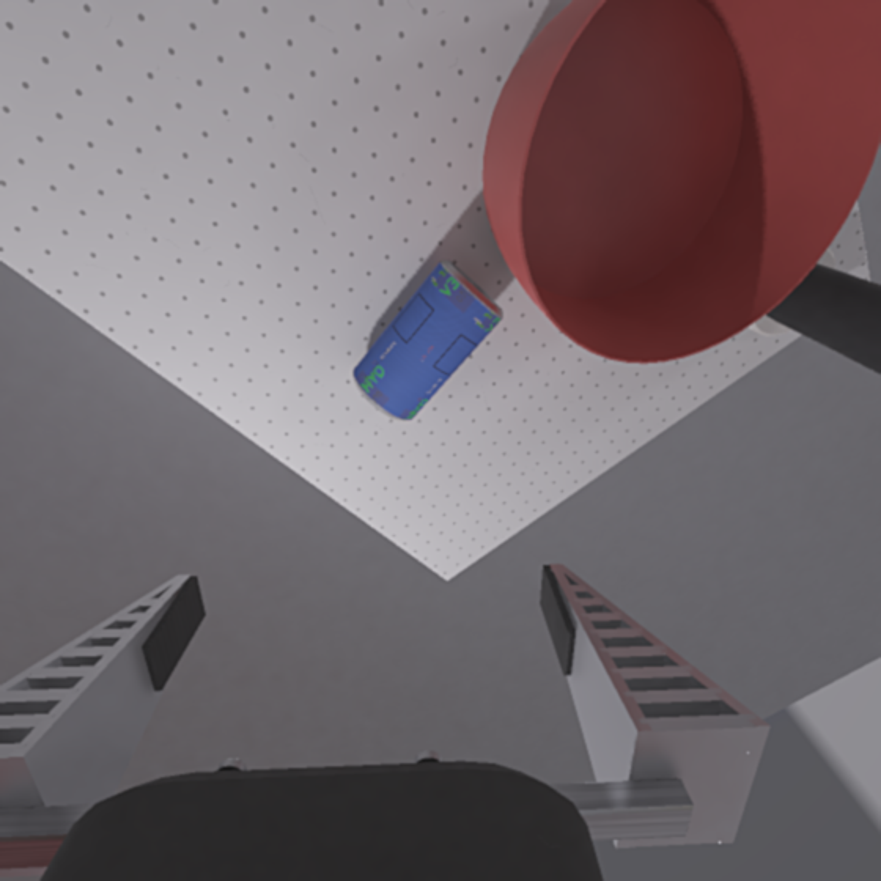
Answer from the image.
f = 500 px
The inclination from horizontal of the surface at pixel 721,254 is 82 degrees.
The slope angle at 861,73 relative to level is 88 degrees.
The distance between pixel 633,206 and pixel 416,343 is 215 millimetres.
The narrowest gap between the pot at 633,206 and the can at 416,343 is 23 millimetres.
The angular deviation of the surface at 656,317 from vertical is 6 degrees.
